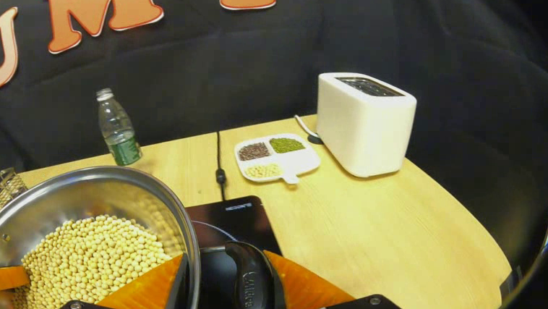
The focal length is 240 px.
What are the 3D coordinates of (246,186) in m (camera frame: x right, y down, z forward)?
(-0.047, 0.061, 0.404)

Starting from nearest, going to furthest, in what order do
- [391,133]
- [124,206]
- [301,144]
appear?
1. [124,206]
2. [391,133]
3. [301,144]

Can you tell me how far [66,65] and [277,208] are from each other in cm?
69.9

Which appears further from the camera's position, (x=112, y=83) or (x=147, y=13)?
(x=112, y=83)

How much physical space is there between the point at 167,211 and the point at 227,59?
1.791ft

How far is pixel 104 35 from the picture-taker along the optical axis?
44.1 centimetres

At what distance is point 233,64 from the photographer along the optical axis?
23.71 inches

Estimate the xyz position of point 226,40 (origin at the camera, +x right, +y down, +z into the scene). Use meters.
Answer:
(-0.106, -0.347, 0.560)

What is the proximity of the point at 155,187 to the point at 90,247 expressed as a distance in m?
0.111

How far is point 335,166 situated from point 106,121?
43.1 cm

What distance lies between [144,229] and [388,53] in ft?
2.909

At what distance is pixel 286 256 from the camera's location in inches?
10.47

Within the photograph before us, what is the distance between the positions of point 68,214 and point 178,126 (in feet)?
1.643

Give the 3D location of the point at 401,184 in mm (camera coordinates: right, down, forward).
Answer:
(236, 53, 385)

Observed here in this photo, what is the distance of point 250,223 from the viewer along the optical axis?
268mm

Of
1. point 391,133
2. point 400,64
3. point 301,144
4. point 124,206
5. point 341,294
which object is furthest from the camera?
point 400,64

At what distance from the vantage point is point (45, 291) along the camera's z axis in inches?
4.09

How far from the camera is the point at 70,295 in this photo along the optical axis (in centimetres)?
11.2

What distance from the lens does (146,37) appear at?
1.602 feet

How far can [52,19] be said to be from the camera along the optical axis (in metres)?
0.338

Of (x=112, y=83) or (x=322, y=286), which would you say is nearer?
(x=322, y=286)

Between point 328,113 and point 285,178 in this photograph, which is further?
point 328,113

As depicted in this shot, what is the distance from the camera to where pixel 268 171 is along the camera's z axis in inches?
16.47
